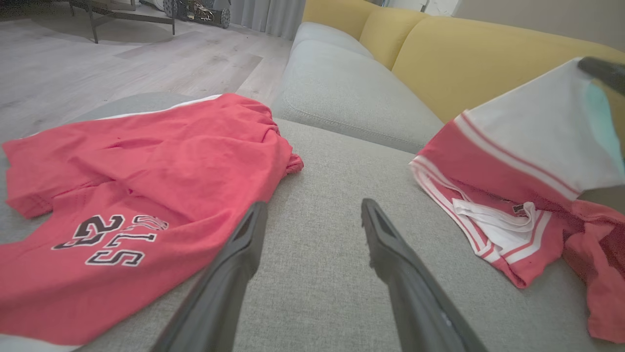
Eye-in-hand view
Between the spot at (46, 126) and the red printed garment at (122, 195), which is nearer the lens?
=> red printed garment at (122, 195)
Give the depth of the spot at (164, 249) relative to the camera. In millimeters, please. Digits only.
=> 140
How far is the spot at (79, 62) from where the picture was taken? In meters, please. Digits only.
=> 1.148
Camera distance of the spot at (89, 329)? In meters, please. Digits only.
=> 0.121
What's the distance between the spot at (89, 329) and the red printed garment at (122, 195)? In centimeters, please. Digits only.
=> 9.6
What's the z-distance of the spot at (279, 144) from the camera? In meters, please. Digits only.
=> 0.242
